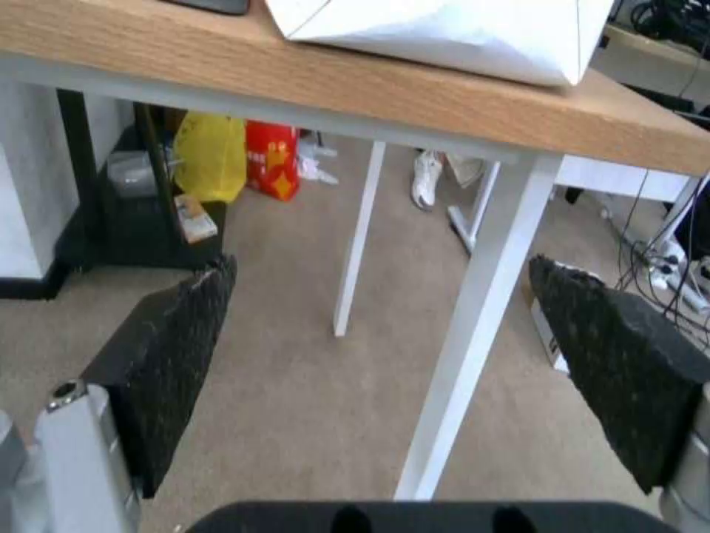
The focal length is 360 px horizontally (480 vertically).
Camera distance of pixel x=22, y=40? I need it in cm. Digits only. 16.2
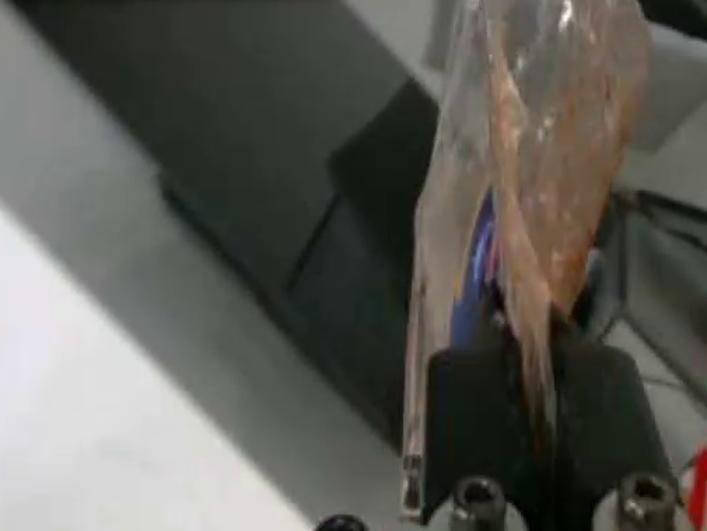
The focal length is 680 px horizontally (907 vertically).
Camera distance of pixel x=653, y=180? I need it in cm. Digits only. 260.4
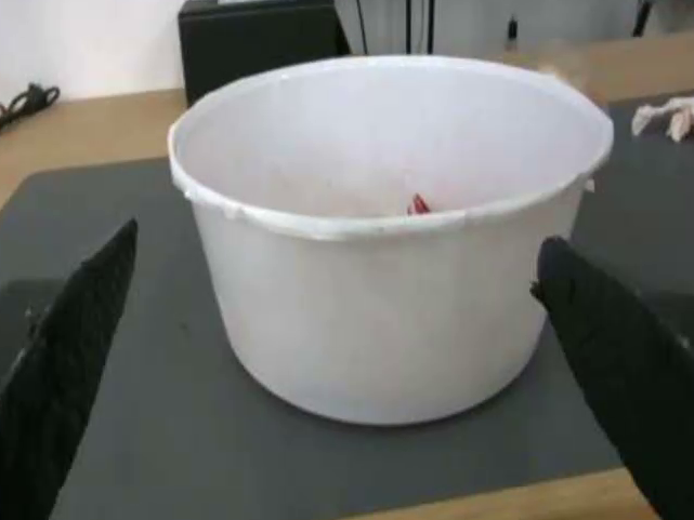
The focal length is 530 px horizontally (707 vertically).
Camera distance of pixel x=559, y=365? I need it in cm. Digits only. 29.0
